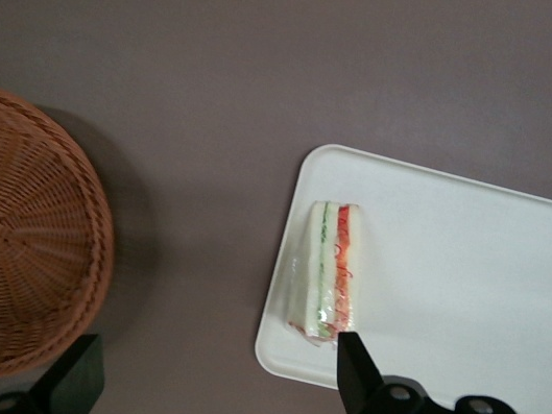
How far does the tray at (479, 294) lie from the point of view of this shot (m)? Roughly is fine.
The camera is 0.45 metres from the tray at (479, 294).
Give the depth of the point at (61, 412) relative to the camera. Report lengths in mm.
I'd say 114 millimetres.
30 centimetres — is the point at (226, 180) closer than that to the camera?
No
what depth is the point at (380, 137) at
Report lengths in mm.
Depth: 433 millimetres.
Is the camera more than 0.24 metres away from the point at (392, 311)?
Yes
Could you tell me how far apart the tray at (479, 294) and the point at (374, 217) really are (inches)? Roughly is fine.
Roughly 6 inches in a straight line.
